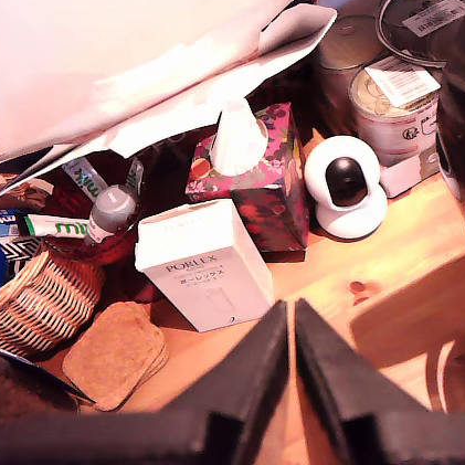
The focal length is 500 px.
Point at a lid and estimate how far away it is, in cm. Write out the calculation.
Pixel: (350, 45)
Edge pixels: (318, 52), (375, 34)
Span in the image = √((375 - 318)² + (52 - 34)²) = 60 px
Actual span ≈ 7.8 cm
Depth = focal length · actual span / span in the image = 500 · 7.8 / 60 = 65.0 cm
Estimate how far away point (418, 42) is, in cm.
63.2
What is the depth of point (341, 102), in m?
0.65
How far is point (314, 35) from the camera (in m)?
0.54
